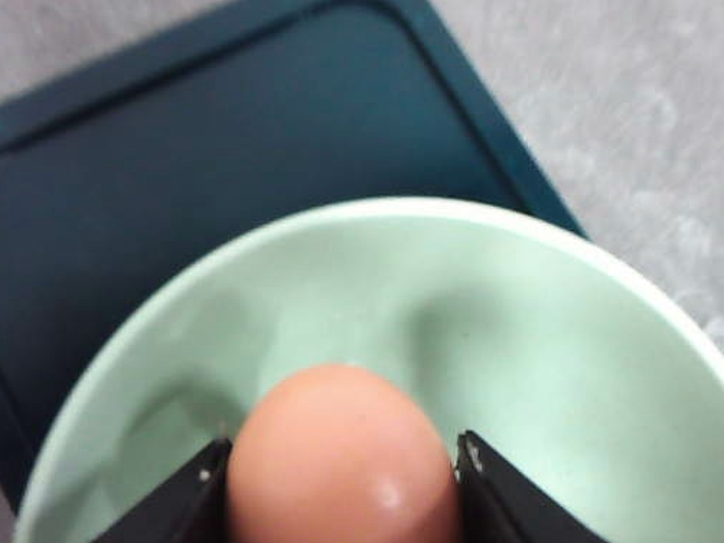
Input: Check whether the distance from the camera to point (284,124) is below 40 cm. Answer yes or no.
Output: yes
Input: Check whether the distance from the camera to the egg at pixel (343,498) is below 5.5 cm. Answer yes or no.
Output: no
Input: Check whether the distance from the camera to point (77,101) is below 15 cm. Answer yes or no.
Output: no
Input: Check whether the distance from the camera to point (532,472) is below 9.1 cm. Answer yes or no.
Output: no
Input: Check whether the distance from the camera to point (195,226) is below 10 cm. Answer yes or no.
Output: no
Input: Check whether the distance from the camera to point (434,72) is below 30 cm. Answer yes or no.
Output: yes
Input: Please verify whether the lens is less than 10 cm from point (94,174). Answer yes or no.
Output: no
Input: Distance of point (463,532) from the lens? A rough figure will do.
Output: 11 cm
